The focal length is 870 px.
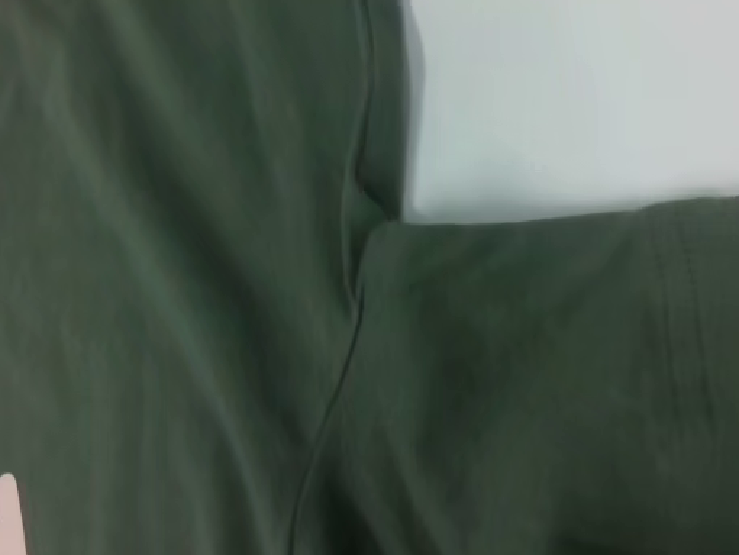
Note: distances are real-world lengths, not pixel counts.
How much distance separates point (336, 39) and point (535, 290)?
0.342ft

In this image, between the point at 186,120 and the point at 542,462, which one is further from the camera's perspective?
the point at 186,120

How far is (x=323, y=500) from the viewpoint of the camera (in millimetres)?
232

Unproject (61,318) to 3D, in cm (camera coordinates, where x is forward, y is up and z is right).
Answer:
(31.3, -1.4, -10.9)

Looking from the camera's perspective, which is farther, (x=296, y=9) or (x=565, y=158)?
(x=296, y=9)

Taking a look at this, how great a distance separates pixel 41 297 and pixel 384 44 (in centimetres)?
15.8

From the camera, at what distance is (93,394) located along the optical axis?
0.977ft

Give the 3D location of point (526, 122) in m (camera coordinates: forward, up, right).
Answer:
(0.227, 0.040, 0.041)

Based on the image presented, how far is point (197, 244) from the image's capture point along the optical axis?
0.278 metres

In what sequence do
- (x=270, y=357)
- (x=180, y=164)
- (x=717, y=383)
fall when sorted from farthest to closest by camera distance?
(x=180, y=164) → (x=270, y=357) → (x=717, y=383)

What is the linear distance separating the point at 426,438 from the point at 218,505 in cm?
7.6

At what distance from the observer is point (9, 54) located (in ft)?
1.158

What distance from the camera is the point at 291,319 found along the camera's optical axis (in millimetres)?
253

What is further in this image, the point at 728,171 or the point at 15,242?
the point at 15,242

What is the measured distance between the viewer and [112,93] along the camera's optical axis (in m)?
0.312

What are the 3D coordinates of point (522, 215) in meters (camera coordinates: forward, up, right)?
(0.224, 0.016, 0.039)

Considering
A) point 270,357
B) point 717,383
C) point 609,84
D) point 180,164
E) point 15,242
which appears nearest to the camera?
point 717,383

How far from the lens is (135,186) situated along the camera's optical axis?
0.296 metres

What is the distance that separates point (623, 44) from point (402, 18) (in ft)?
0.220

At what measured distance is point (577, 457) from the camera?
0.644ft

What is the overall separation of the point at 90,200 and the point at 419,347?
15.1cm

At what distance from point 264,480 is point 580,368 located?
95mm

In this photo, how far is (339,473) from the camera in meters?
0.233
